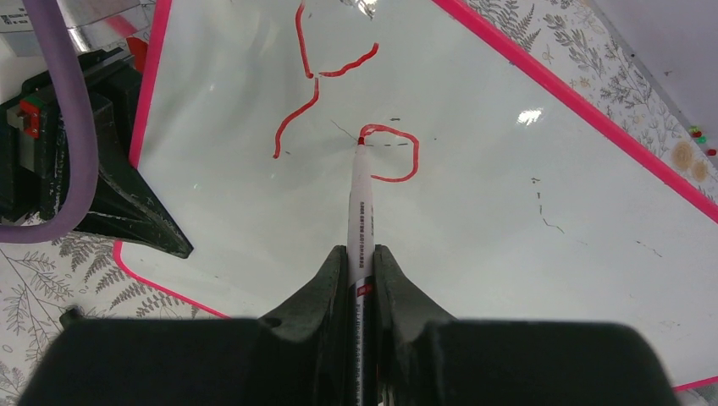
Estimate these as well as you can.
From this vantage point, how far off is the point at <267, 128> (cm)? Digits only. 18.3
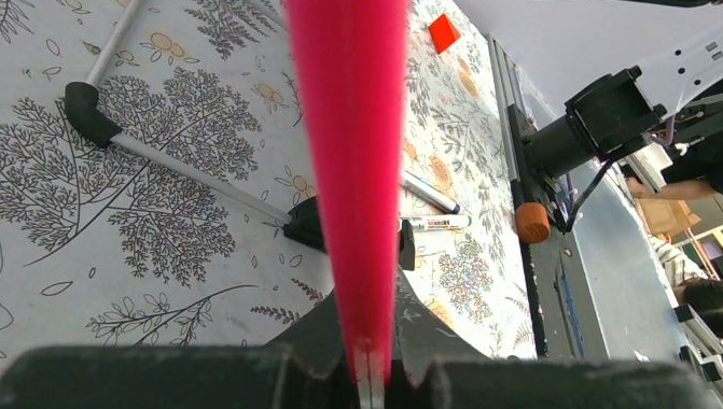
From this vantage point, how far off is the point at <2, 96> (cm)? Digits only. 16.3
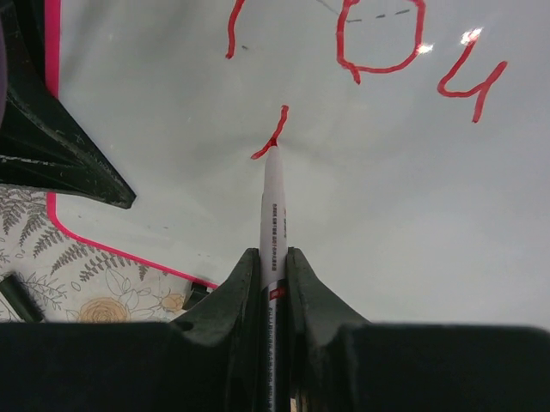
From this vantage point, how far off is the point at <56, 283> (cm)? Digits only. 28.9
